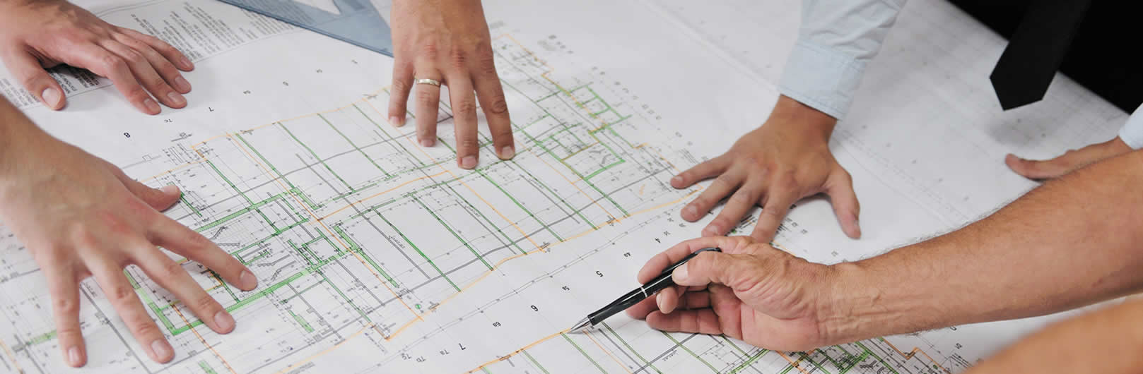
(1) From the camera, how far is the black pen, in cm? Format: JSON
Solution: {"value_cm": 73.9}
(2) How far does the camera sit from the spot at (x=389, y=180), in cm? Format: JSON
Solution: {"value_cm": 83.2}
(3) What's the range from the camera to the spot at (x=1140, y=32), in cm? Format: JSON
Solution: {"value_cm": 100.2}
(4) Which one's further back, the spot at (x=467, y=182) or the spot at (x=1124, y=18)? Format: JSON
Solution: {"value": "spot at (x=1124, y=18)"}
